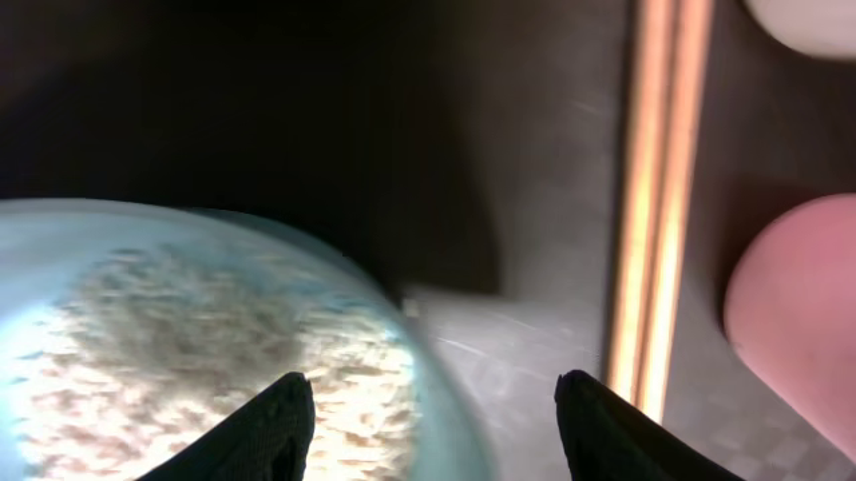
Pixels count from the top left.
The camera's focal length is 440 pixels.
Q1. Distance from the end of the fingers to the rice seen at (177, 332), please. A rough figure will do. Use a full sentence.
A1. Right now, the rice seen at (177, 332) is 0.06 meters from the gripper tips.

